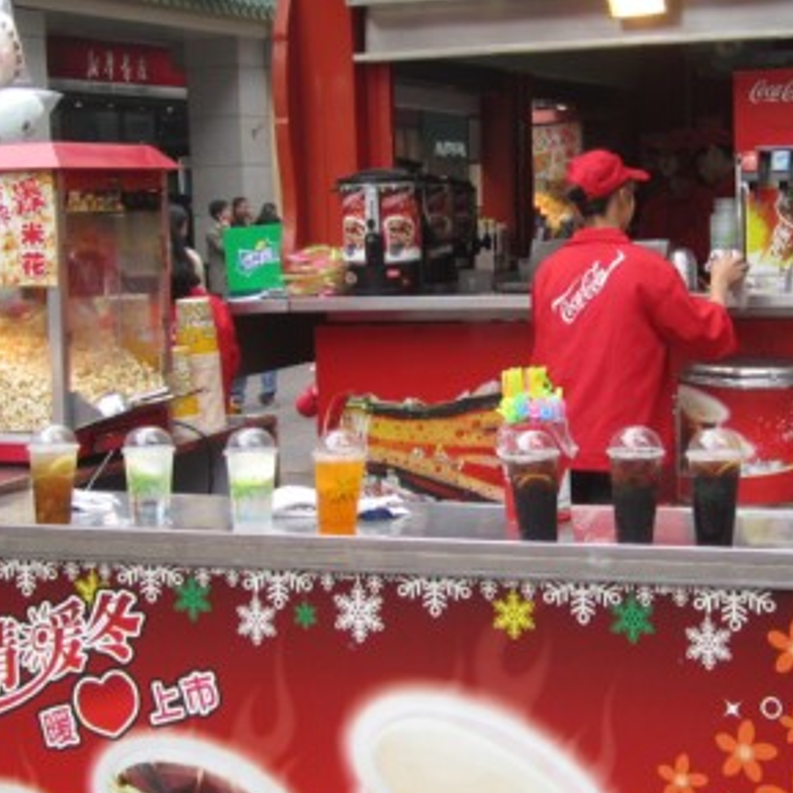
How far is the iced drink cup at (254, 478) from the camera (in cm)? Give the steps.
Edges: (249, 425), (249, 531)
Actual size ≈ 22.2 cm
Size in pixels = 531 - 425 = 106 px
Focal length ≈ 1600 px
Depth = focal length * actual size / size in pixels = 1600 * 22.2 / 106 = 335.1 cm
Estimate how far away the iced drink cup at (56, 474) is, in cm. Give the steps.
Edges: (53, 424), (53, 525)
Actual size ≈ 22.4 cm
Size in pixels = 525 - 424 = 101 px
Depth = focal length * actual size / size in pixels = 1600 * 22.4 / 101 = 354.9 cm
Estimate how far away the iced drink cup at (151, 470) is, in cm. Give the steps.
Edges: (147, 426), (147, 526)
Actual size ≈ 22.5 cm
Size in pixels = 526 - 426 = 100 px
Depth = focal length * actual size / size in pixels = 1600 * 22.5 / 100 = 360.0 cm
